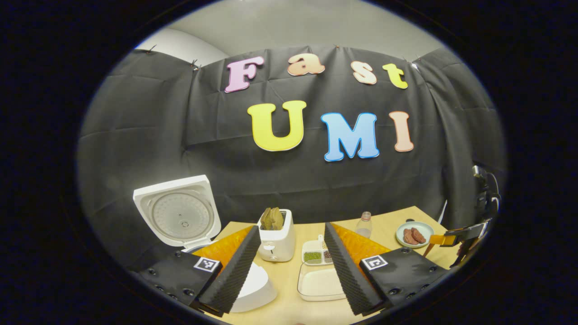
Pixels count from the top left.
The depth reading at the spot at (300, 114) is 805 mm.
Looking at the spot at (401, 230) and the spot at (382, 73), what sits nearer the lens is the spot at (401, 230).
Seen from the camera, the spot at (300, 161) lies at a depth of 847 mm.
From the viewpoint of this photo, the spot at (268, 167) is 863 mm away.
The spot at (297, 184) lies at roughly 869 mm from the camera.
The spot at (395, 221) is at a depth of 594 mm.
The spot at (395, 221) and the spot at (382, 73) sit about 1124 mm from each other.
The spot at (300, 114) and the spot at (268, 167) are 410 mm apart.
